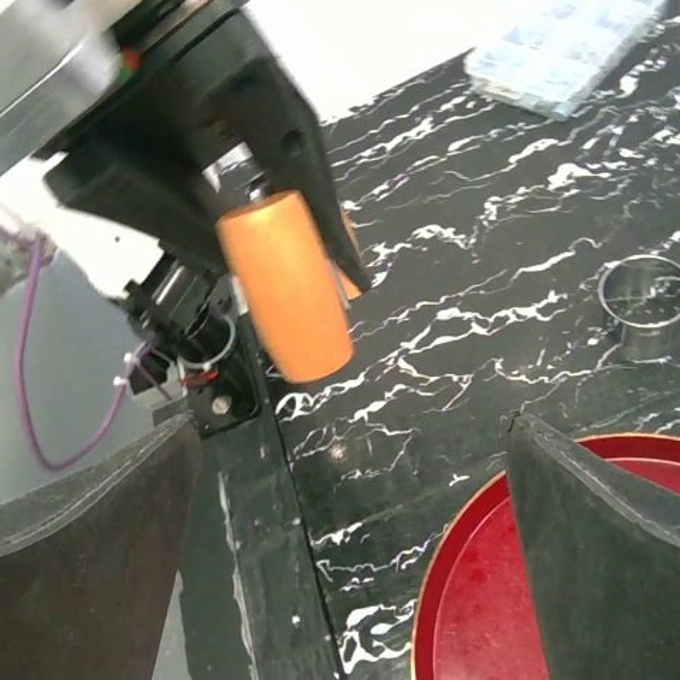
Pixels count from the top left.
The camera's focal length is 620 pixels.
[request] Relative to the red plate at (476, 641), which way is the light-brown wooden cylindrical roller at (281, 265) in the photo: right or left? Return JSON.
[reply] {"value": "left"}
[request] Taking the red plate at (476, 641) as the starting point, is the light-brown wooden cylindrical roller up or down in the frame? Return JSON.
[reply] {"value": "up"}
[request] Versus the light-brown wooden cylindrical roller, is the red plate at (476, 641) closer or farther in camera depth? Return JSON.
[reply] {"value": "farther"}
